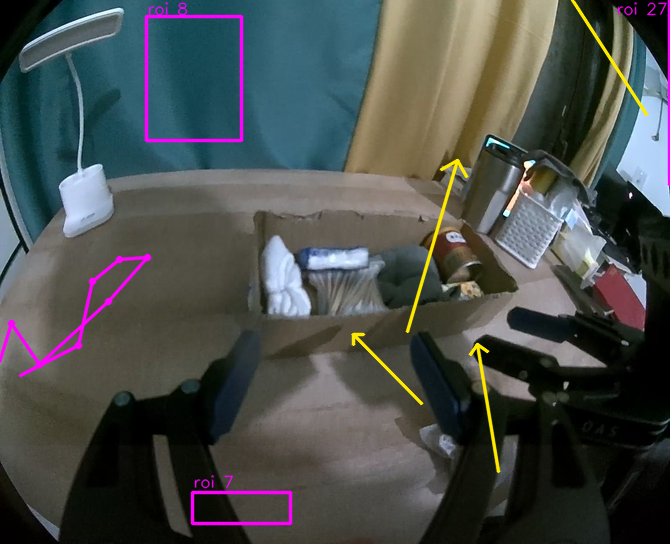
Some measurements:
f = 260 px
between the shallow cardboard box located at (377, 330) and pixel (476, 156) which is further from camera Pixel (476, 156)
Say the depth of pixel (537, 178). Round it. 13 inches
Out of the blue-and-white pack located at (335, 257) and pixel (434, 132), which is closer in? The blue-and-white pack located at (335, 257)
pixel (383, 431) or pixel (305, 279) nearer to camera Pixel (383, 431)
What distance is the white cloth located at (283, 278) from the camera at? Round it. 8 inches
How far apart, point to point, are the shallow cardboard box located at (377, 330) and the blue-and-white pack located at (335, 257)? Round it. 3 inches
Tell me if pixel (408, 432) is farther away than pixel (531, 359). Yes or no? Yes
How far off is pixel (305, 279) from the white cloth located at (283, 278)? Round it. 2 inches
